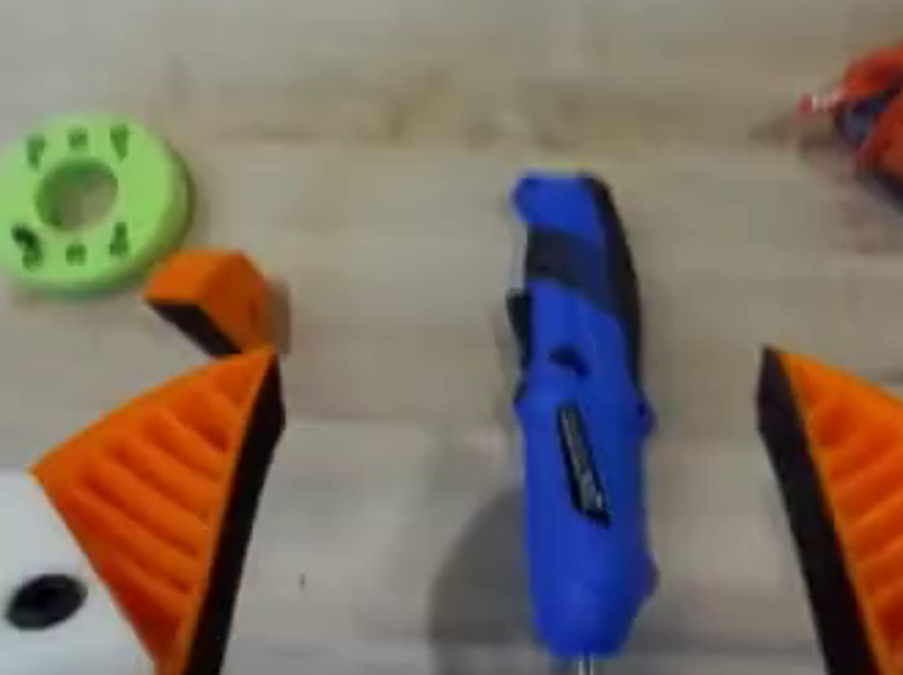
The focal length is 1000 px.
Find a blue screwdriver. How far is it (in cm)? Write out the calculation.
Location: (575, 303)
Edges: (565, 174), (602, 661)
Size in the image = sqrt((602 - 565)^2 + (661 - 174)^2) = 488 px
Physical size ≈ 19.8 cm
Depth = focal length * physical size / size in the image = 1000 * 19.8 / 488 = 40.6 cm
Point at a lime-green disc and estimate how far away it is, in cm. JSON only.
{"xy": [86, 207], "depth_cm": 46.7}
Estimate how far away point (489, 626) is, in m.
0.407
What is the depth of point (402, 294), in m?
0.451
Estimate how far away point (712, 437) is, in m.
0.427
